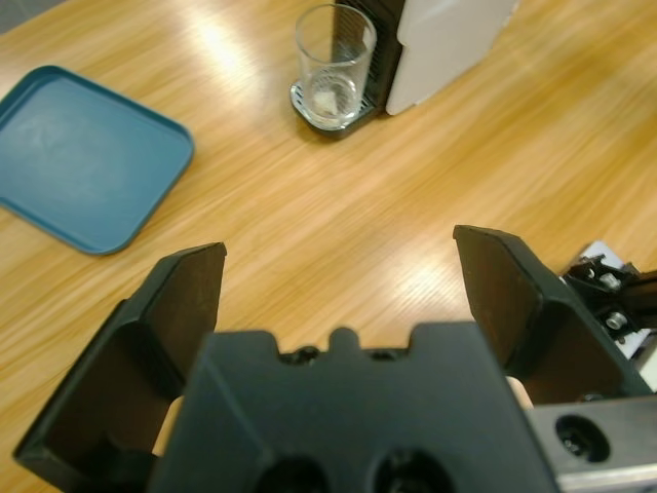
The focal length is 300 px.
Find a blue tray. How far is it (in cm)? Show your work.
Pixel: (92, 159)
Edges: (45, 230), (114, 92)
Size in the image = √((114 - 45)² + (230 - 92)²) = 154 px
Physical size ≈ 17.7 cm
Distance = focal length · physical size / size in the image = 300 · 17.7 / 154 = 34.5 cm
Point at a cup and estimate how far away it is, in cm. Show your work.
Pixel: (336, 36)
Edges: (299, 66), (369, 66)
Size in the image = 369 - 299 = 70 px
Physical size ≈ 6.4 cm
Distance = focal length · physical size / size in the image = 300 · 6.4 / 70 = 27.4 cm
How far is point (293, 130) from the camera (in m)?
0.367
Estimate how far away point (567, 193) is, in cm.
37.6
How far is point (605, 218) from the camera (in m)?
0.372
